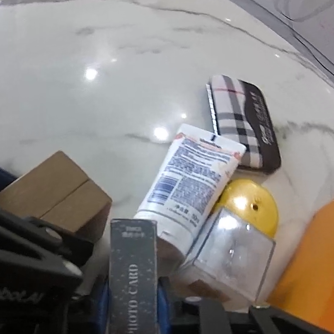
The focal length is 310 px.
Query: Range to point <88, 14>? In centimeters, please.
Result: 33.4 cm
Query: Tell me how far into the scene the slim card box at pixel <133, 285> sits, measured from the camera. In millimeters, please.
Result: 127 mm
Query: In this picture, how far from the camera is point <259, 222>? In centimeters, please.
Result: 22.4 cm
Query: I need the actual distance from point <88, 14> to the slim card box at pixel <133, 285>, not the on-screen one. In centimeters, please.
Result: 32.3 cm
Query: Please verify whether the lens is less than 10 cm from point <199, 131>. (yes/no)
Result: no
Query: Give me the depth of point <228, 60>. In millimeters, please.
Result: 356 mm
